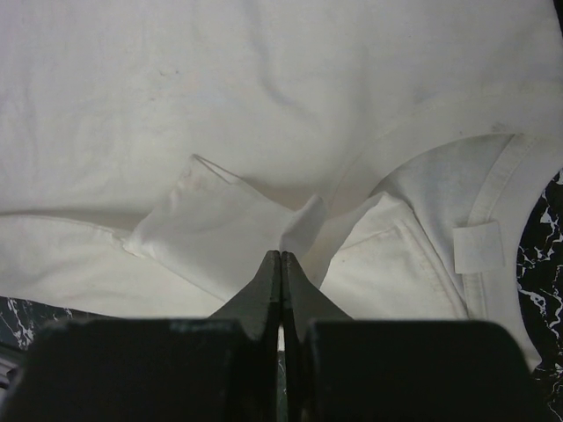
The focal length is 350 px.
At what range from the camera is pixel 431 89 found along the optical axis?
0.628ft

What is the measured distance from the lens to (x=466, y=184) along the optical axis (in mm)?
200

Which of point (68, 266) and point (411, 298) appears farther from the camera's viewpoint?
point (68, 266)

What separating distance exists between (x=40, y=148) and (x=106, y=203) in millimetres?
98

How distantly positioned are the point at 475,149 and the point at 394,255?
82mm

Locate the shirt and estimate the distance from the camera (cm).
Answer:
[264,88], 23.2 cm

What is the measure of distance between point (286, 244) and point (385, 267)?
10.8cm

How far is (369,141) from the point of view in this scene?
215mm

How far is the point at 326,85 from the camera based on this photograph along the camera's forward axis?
0.705 feet

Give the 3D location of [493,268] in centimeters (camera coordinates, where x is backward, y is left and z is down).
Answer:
(-20.7, -12.6, 3.3)

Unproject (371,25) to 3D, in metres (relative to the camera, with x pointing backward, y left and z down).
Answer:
(-0.194, -0.049, -0.107)

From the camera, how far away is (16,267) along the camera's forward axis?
0.446 m

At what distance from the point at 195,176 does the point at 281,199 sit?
0.078 m

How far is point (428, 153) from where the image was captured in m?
0.202

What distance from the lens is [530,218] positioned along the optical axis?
19.3cm

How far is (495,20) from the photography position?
0.170 m

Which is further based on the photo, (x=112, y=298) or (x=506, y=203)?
(x=112, y=298)

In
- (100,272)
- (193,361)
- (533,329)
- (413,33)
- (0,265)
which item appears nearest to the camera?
(193,361)
